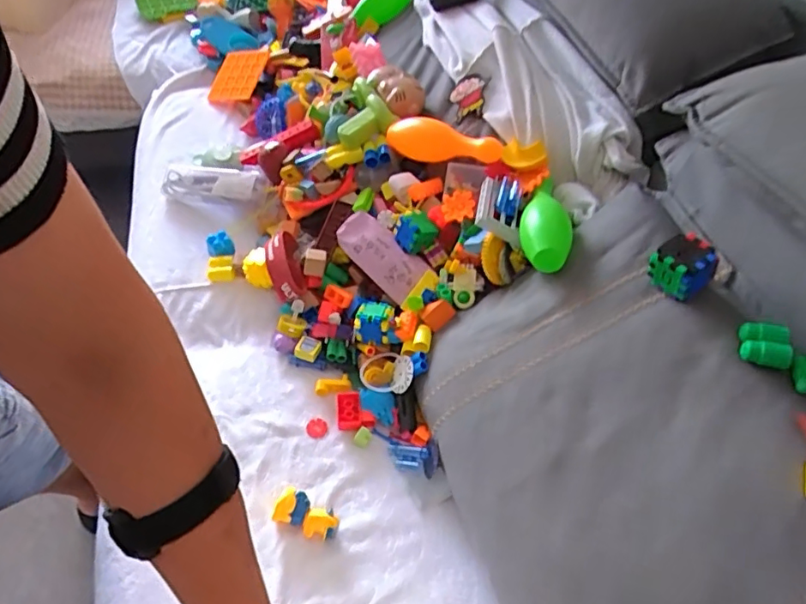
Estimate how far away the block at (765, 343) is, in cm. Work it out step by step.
Edge pixels: (738, 348), (793, 348)
True span ≈ 5.5 cm
Span in the image = 793 - 738 = 55 px
Focal length ≈ 560 px
Depth = focal length · true span / span in the image = 560 · 5.5 / 55 = 56.0 cm
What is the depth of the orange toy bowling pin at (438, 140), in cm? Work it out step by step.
Edge pixels: (389, 127), (496, 162)
True span ≈ 17.9 cm
Span in the image = √((496 - 389)² + (162 - 127)²) = 113 px
Depth = focal length · true span / span in the image = 560 · 17.9 / 113 = 88.7 cm
